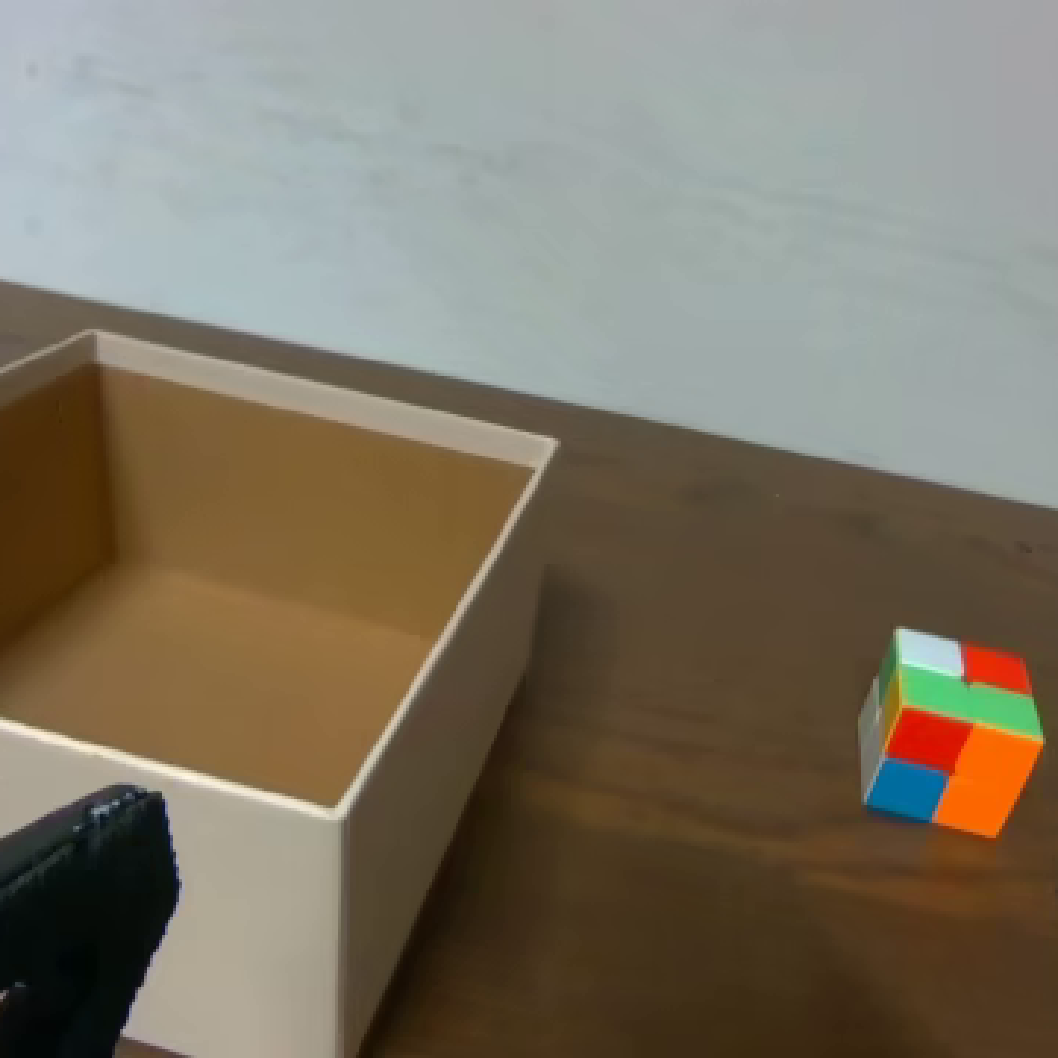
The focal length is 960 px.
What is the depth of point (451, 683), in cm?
25.0
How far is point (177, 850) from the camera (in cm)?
19.1
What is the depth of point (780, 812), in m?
0.34
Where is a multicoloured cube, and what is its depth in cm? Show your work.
Pixel: (950, 715)
Edges: (928, 822), (972, 645)
Apparent size = √((972 − 928)² + (822 − 645)²) = 182 px
Physical size ≈ 6.7 cm
Distance from the camera = focal length × physical size ÷ apparent size = 960 × 6.7 ÷ 182 = 35.3 cm
